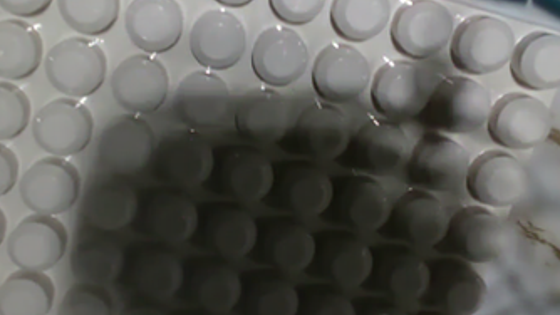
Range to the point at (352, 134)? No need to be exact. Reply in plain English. Depth: 391 millimetres.
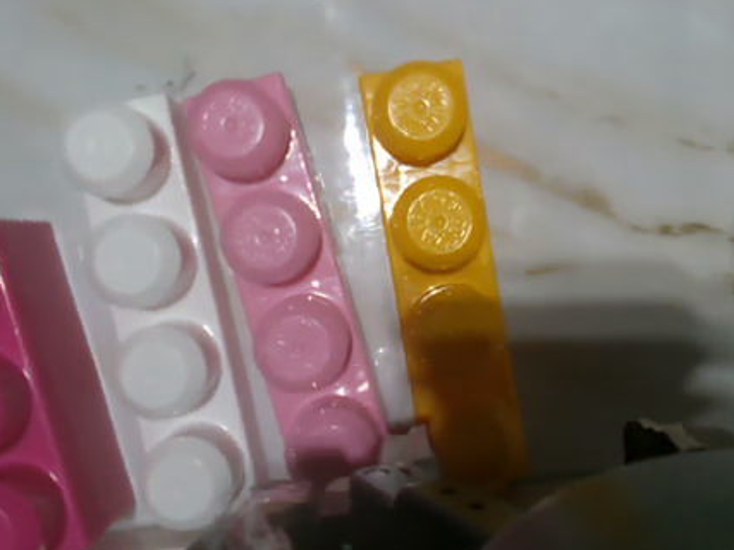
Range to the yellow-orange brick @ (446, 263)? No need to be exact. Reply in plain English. Depth: 218 millimetres.
